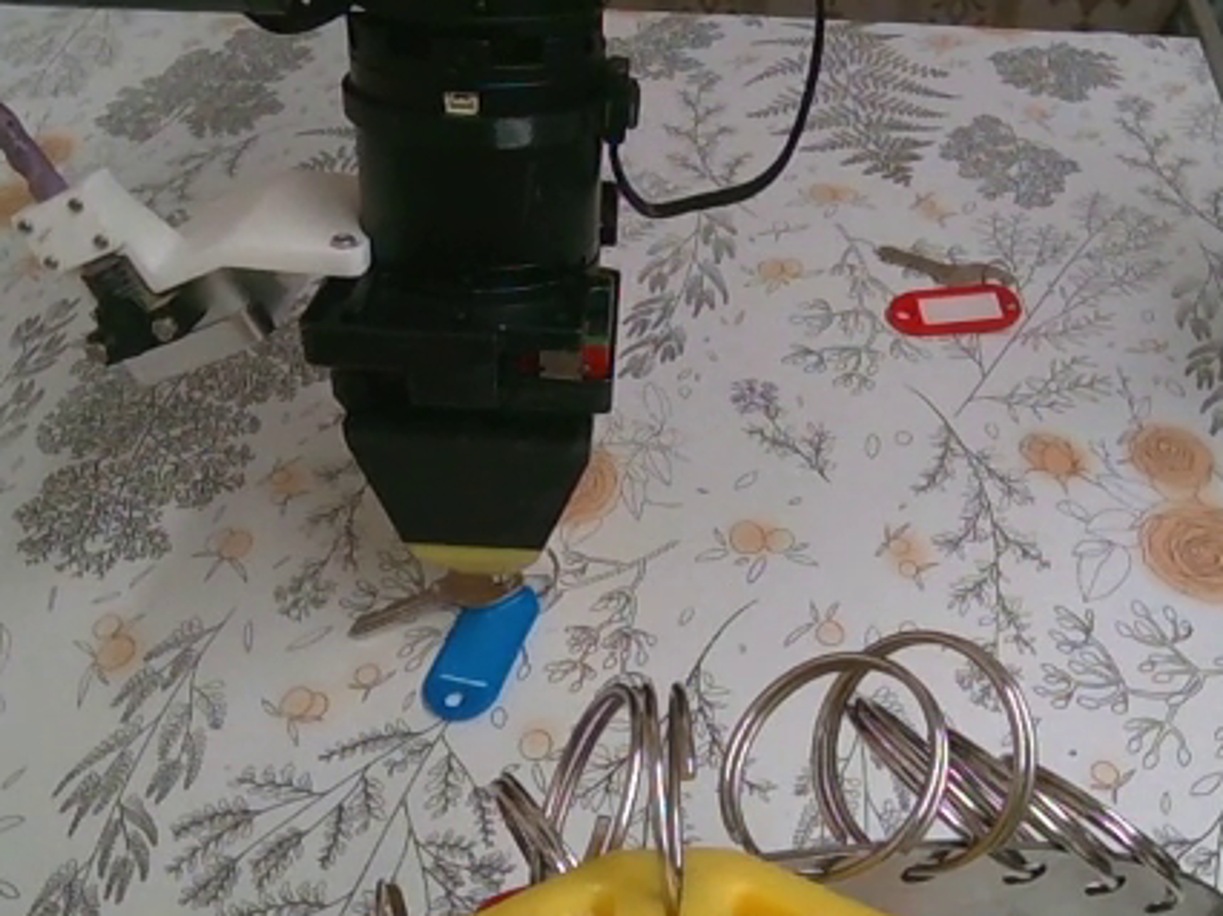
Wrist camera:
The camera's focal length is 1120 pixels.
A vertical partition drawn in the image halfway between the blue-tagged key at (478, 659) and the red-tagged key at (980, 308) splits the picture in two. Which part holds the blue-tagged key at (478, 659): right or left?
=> Left.
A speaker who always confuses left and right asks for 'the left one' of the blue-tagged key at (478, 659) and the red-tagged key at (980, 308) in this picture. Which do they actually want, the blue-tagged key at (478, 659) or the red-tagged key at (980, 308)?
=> The red-tagged key.
